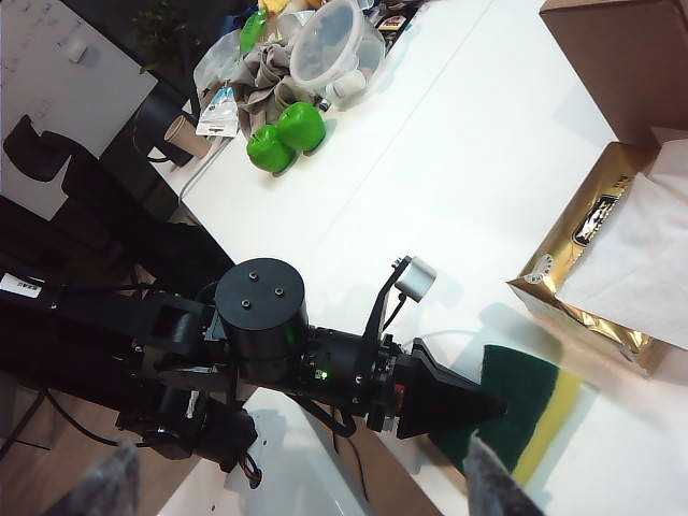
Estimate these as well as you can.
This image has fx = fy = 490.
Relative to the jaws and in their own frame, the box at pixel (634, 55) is 6.6in to the right, 1.3in up and 9.5in forward.
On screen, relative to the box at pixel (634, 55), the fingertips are lower.
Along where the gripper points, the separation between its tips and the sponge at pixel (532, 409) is 6.9in.
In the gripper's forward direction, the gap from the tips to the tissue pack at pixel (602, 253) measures 8.4in.
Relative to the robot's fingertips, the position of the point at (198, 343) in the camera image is higher.
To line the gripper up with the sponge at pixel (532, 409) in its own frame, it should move 5.2in to the right and 7.4in down.
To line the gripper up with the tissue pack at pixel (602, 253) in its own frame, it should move 6.6in to the right and 3.2in down.
